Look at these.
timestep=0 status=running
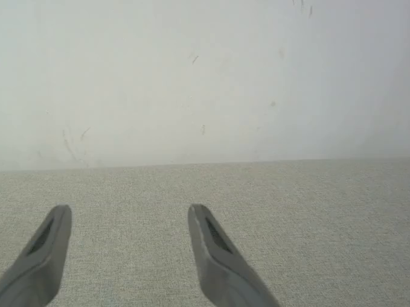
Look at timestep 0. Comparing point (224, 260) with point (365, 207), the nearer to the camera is point (224, 260).
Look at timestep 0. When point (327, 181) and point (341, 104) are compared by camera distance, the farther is point (341, 104).
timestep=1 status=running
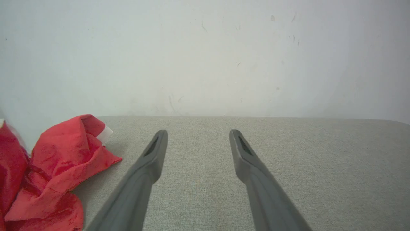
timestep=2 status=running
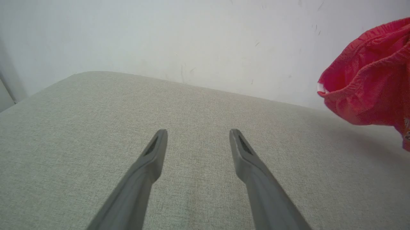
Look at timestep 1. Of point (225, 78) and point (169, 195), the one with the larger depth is point (225, 78).
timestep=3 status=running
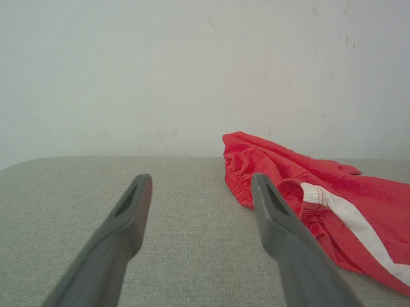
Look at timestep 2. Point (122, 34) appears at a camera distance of 531 mm.
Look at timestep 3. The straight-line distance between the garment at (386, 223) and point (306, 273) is 274 mm.
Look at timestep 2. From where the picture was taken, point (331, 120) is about 389 mm away.
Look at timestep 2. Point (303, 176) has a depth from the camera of 216 mm.
